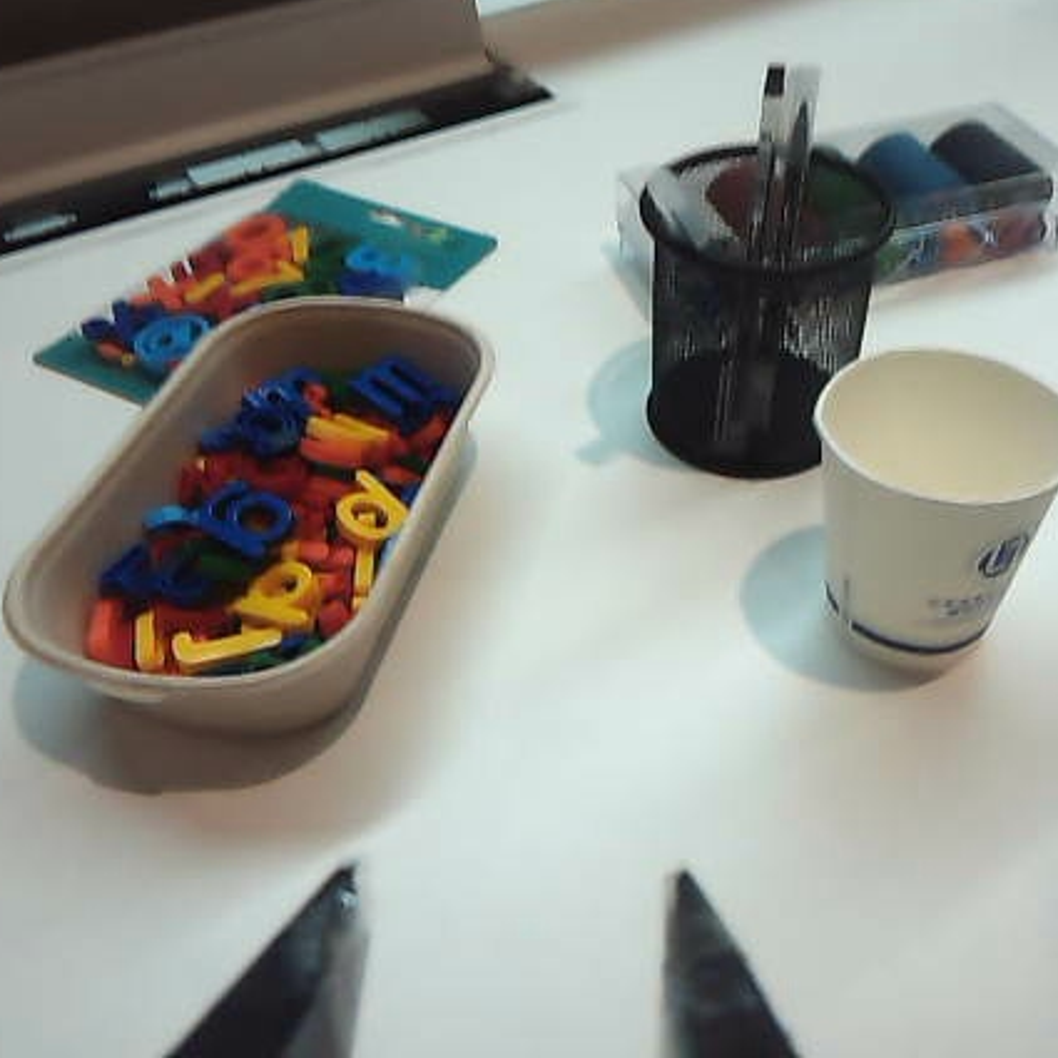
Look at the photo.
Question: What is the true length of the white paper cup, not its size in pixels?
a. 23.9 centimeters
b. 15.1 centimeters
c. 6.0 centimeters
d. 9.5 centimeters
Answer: d

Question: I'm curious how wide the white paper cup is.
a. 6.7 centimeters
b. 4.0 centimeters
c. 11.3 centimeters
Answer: a

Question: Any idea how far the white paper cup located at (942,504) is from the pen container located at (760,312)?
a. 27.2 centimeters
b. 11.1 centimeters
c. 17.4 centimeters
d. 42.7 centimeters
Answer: b

